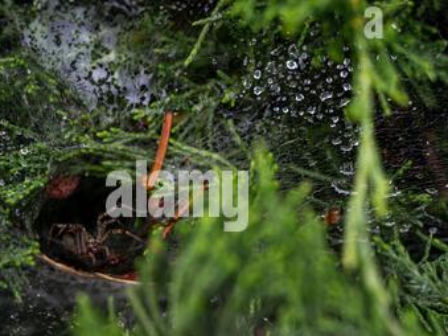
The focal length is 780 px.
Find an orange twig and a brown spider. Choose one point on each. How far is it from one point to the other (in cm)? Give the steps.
Orange twig: pixel (160, 150), depth ≈ 24.3 cm
Brown spider: pixel (89, 241), depth ≈ 25.6 cm
Gap in the image plane ≈ 3.7 cm
Depth gap = 25.6 - 24.3 = 1.3 cm
Total distance = √(gap in the image plane² + depth gap²) = √(3.7² + 1.3²) = 3.9 cm
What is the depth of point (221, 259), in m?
0.166
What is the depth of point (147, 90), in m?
0.256
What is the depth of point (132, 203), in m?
0.252
